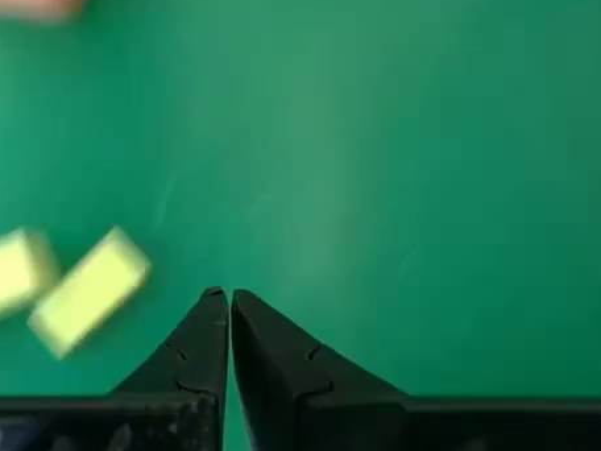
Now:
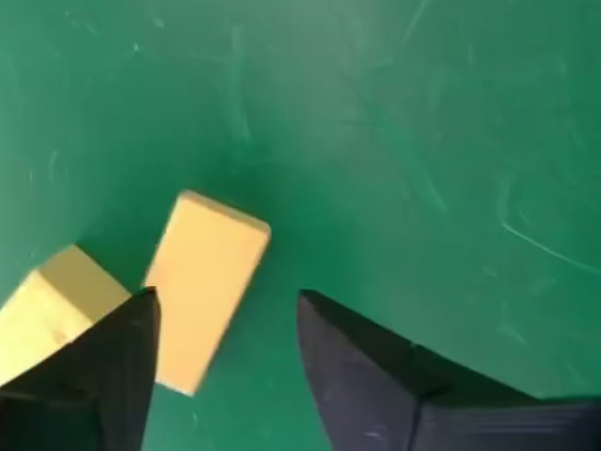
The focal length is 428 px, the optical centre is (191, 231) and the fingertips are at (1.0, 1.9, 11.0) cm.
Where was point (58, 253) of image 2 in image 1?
[33, 229]
